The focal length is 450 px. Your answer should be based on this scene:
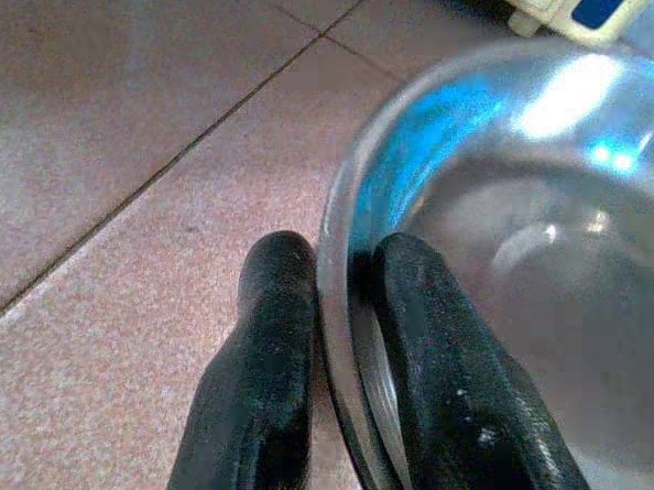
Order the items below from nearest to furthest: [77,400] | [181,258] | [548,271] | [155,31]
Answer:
[77,400]
[181,258]
[548,271]
[155,31]

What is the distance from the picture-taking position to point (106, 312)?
101mm

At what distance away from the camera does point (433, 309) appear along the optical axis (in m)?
0.070

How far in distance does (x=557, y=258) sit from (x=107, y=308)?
0.135 metres

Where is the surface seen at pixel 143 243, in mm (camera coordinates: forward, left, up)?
(114, 47, 0)

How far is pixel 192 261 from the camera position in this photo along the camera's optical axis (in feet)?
0.379

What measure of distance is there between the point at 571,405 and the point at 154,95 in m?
0.154

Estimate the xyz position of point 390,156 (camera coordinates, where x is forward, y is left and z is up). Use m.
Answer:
(0.120, -0.017, 0.024)

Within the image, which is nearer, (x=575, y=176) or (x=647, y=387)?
(x=647, y=387)

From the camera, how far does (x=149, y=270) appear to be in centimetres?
11.0

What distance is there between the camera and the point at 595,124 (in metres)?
0.152

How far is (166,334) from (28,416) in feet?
0.099

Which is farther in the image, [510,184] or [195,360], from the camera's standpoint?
[510,184]

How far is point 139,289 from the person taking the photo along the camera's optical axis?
107 mm

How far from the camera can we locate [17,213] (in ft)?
0.350

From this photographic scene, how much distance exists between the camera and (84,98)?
0.441 feet

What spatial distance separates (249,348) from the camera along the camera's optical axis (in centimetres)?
6.4

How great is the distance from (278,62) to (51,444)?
151 millimetres

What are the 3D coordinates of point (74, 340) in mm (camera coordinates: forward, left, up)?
(96, 55, -21)

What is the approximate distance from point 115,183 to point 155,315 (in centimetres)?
4.1

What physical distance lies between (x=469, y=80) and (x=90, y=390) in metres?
0.124

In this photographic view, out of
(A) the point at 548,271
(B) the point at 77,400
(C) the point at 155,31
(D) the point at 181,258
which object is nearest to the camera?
(B) the point at 77,400
